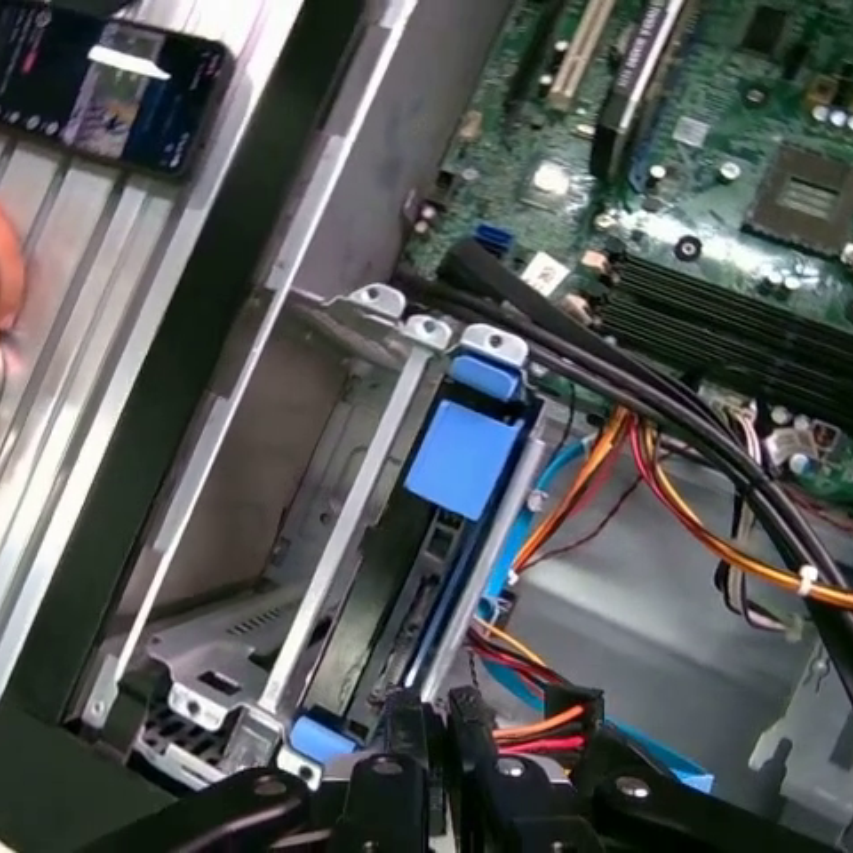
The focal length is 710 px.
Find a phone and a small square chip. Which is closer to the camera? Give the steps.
Phone: pixel (118, 93), depth ≈ 38.2 cm
Small square chip: pixel (813, 196), depth ≈ 30.2 cm
Compare the depths: 30.2 < 38.2
Closer to the camera: small square chip
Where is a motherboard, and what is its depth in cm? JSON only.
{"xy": [722, 178], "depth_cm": 30.9}
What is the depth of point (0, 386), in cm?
39.7
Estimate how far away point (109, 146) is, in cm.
38.1
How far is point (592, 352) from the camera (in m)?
0.250
